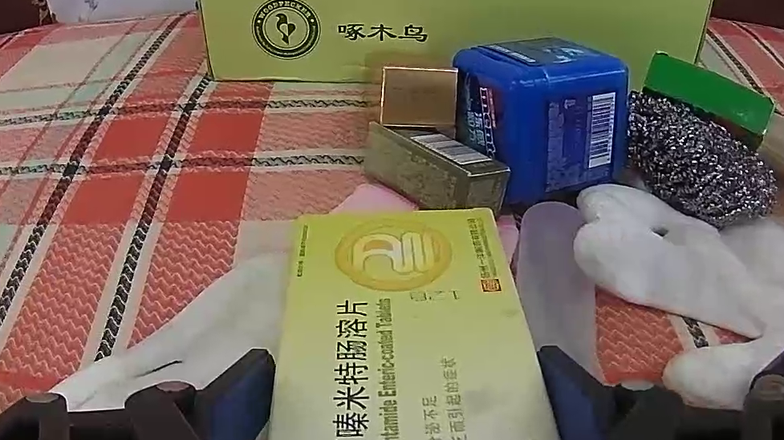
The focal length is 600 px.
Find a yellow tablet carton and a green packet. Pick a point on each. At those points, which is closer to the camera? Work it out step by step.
Yellow tablet carton: pixel (412, 361), depth ≈ 13.6 cm
Green packet: pixel (709, 89), depth ≈ 23.1 cm
Depths: 13.6 < 23.1
Closer: yellow tablet carton
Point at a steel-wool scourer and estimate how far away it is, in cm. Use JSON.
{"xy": [701, 161], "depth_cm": 21.7}
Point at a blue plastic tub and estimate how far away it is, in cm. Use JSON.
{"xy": [541, 121], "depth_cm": 21.4}
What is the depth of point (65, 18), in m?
0.432
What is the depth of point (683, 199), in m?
0.226
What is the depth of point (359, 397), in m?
0.127
